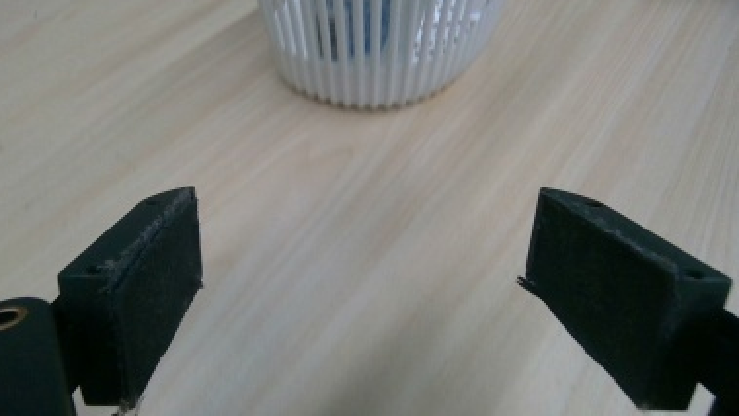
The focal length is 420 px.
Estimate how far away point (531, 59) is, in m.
0.249
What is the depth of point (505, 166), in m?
0.205
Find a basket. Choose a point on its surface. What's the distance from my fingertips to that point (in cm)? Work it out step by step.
Where the fingertips would meet: pixel (366, 206), depth ≈ 11.2 cm
Basket: pixel (381, 26), depth ≈ 18.7 cm
Ahead = object depth - fingertip depth = 18.7 - 11.2 = 7.5 cm
Right of the fingertips ≈ 1.4 cm
Down from the fingertips ≈ -7.5 cm
Total distance = √(ahead² + right² + down²) = √(7.5² + 1.4² + (-7.5)²) = 10.7 cm
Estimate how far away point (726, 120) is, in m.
0.213
